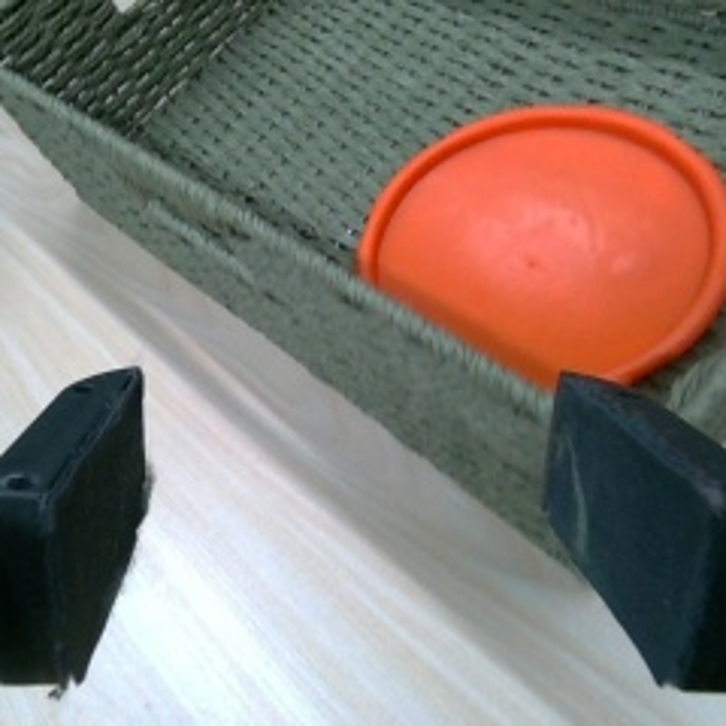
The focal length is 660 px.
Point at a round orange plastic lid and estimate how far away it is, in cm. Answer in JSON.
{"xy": [555, 240], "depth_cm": 28.0}
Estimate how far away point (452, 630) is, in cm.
24.3
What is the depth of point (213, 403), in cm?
32.9
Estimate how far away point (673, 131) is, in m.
0.300
